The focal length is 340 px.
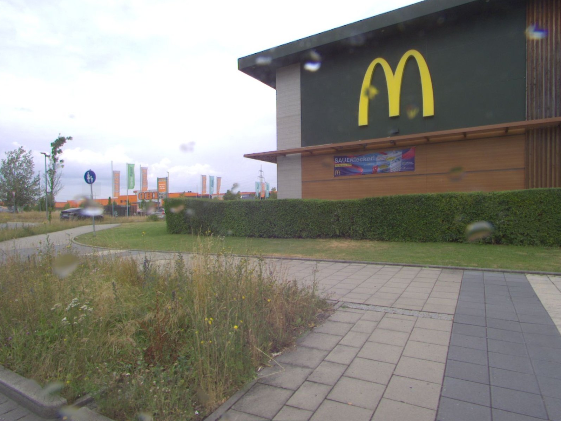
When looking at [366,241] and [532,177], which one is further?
[532,177]

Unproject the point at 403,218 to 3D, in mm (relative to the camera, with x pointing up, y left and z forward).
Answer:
(-223, -3689, 10449)

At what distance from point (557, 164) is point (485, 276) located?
34.8ft

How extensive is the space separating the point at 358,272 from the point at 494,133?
37.8 feet

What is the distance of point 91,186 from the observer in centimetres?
1518

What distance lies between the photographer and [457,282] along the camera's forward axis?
5516 millimetres

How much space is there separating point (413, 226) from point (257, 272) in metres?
5.69

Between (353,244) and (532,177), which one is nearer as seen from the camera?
(353,244)

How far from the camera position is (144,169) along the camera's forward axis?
63.6 meters

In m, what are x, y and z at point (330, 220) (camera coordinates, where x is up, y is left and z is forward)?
(-0.34, -1.69, 11.75)

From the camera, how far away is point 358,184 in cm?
1739

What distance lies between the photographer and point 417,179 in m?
16.0

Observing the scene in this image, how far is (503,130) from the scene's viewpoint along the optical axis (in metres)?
14.0

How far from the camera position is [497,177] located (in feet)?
47.3

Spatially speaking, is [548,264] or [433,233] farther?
[433,233]

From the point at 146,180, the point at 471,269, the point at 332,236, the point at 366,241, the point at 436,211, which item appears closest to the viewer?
the point at 471,269

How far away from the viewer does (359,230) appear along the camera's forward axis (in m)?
11.2

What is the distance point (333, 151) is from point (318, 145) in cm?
92

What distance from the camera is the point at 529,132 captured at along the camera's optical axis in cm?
1387

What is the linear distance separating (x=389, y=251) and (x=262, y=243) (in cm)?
440

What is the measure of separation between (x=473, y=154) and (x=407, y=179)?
110 inches

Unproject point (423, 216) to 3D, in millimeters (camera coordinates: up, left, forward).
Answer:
(-182, -4157, 10154)

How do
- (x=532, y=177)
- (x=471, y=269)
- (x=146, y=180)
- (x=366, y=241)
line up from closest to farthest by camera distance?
(x=471, y=269) → (x=366, y=241) → (x=532, y=177) → (x=146, y=180)
